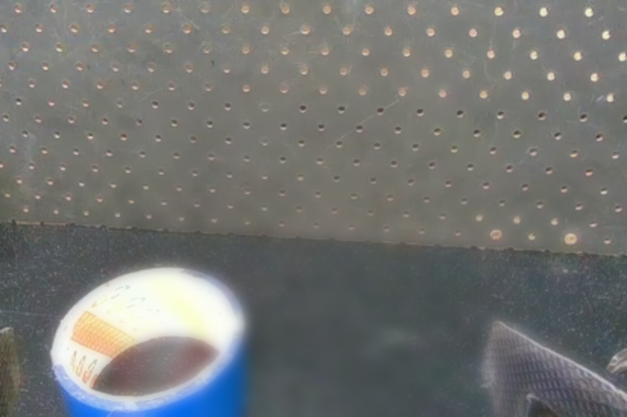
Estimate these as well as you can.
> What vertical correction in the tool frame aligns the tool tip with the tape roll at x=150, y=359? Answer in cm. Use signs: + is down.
15.0
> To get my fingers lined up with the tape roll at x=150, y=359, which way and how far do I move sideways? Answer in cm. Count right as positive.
-6.0
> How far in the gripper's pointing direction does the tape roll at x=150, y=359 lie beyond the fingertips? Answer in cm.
12.6
